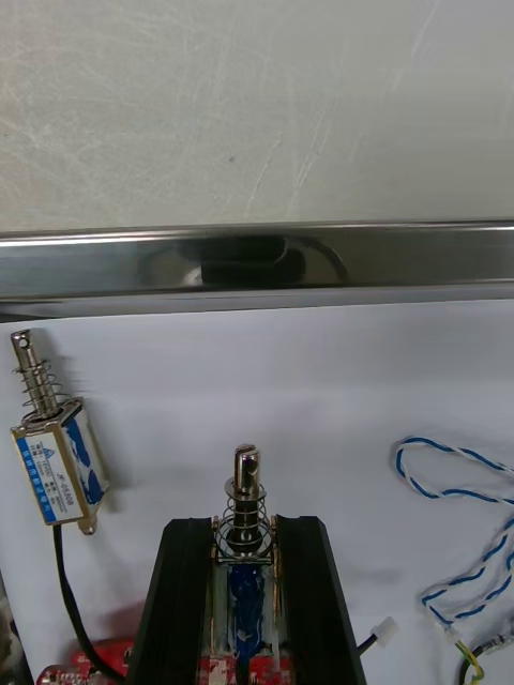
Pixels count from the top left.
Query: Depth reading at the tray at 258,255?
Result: I'd say 7.9 centimetres.
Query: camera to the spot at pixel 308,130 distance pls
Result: The spot at pixel 308,130 sits about 10.1 centimetres away.
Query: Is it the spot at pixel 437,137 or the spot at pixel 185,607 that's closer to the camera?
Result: That would be the spot at pixel 185,607.
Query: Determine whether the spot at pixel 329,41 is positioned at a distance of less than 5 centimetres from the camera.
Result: No
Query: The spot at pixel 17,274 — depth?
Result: 7.8 centimetres or so.
